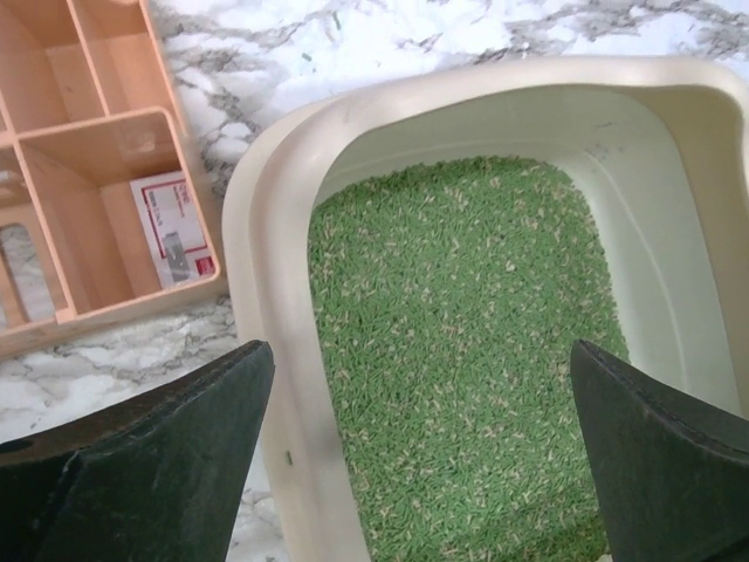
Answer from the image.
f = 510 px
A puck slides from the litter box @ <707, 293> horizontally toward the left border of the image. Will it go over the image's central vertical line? yes
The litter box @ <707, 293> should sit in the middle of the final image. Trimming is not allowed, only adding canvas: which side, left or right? right
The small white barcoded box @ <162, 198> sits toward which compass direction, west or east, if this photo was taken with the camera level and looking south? east
